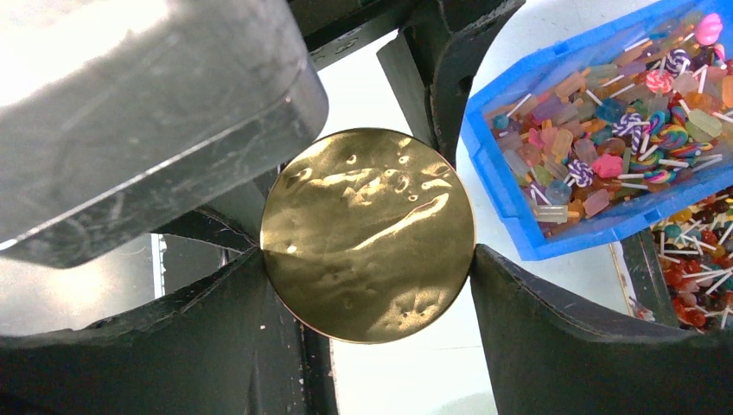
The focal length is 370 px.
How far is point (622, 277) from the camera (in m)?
0.367
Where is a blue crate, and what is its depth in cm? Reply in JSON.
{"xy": [594, 47], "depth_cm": 30.1}
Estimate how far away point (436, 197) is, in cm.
13.7
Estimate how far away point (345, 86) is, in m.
0.387
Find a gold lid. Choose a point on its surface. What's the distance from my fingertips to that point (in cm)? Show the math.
Where the fingertips would meet: pixel (367, 253), depth: about 14.9 cm
Gold lid: pixel (367, 238), depth: about 13.7 cm
Forward = object depth - fingertip depth = 13.7 - 14.9 = -1.2 cm
Right of the fingertips: about 0.0 cm
Down from the fingertips: about -0.7 cm
Straight-line distance = sqrt(forward^2 + right^2 + down^2) = sqrt((-1.2)^2 + 0.0^2 + (-0.7)^2) = 1.4 cm
